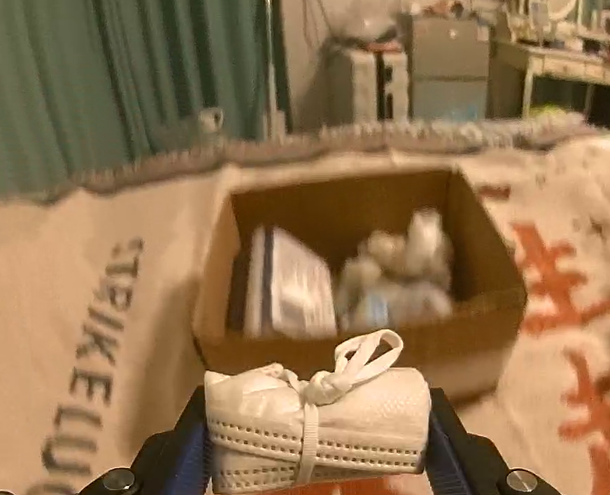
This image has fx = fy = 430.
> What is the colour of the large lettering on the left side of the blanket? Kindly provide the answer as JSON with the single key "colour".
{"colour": "grey"}
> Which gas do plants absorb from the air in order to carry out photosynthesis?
Plants absorb carbon dioxide from the air for photosynthesis.
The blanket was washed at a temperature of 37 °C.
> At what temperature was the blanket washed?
The blanket was washed at 37 °C.
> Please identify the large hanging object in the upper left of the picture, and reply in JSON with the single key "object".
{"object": "curtain"}
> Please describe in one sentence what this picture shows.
A gripper holds a rolled white bundle tied with a cord in front of an open cardboard box containing several items, which rests on a patterned blanket in a room.
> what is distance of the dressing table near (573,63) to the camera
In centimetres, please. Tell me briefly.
171.8cm, roughly.
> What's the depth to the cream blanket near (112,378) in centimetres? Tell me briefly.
Approximately 36.2cm.
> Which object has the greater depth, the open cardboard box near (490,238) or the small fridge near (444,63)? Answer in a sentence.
I'd go with the small fridge.
